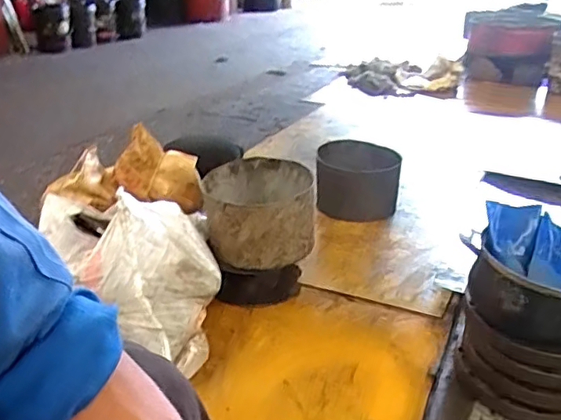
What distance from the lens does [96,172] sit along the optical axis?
4.474 ft

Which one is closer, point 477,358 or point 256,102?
point 477,358

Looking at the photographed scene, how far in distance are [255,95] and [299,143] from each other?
1.849ft

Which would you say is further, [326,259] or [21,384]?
[326,259]

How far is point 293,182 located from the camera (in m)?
1.544

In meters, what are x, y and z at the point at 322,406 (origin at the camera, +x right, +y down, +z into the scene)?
(0.082, 0.387, 1.109)

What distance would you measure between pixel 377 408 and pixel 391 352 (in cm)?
15.7

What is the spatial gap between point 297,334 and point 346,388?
0.172m

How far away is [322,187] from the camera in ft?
5.974

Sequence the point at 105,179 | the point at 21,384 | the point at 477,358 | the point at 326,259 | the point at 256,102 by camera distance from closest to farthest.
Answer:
the point at 21,384, the point at 477,358, the point at 105,179, the point at 326,259, the point at 256,102

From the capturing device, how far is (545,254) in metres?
1.047

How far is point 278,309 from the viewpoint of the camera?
137.0 centimetres

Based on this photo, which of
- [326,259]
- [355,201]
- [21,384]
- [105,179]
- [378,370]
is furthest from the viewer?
[355,201]

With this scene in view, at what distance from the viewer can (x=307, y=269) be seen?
5.064ft

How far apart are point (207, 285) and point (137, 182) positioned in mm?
308

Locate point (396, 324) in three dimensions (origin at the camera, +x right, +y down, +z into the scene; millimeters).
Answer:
(273, 270, 1331)

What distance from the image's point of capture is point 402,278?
1.494m

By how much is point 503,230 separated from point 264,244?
52.1 cm

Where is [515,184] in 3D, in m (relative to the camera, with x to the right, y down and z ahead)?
(0.808, -0.088, 1.955)

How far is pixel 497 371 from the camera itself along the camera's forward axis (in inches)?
40.06

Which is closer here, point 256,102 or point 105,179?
point 105,179

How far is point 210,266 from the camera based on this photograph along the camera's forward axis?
1.331m

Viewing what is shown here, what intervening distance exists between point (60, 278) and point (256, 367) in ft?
2.935
